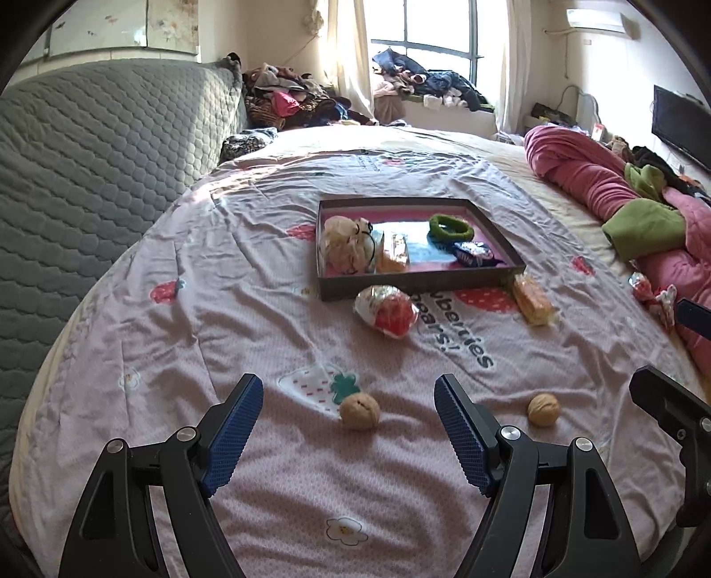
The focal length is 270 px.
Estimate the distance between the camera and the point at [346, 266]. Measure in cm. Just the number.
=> 36.5
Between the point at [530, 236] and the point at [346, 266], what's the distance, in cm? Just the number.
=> 39.8
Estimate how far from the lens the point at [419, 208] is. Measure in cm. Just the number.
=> 51.5
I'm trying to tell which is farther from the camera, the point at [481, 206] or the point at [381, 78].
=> point at [381, 78]
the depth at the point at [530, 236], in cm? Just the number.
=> 46.6
